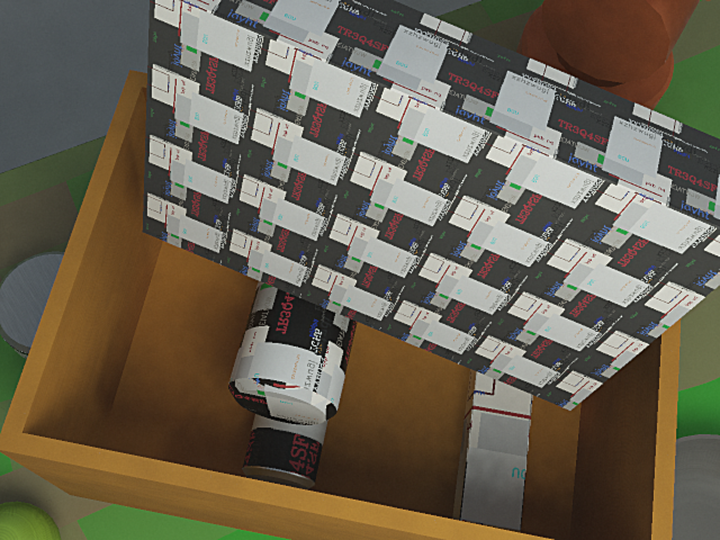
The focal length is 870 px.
The spot at pixel (327,448) and the jar seen at (291,359): which is further from the camera?
the spot at pixel (327,448)
Where along the depth axis is the spot at pixel (253,322), counting from the camera?
0.575 metres
Is the spot at pixel (383,451) less than 1 metre away from where the picture was taken? (yes/no)
yes
Depth reading at the spot at pixel (264,433)?
0.613 metres
I'm trying to tell which is farther from the camera, the spot at pixel (272,448) or the spot at pixel (410,152).
the spot at pixel (272,448)
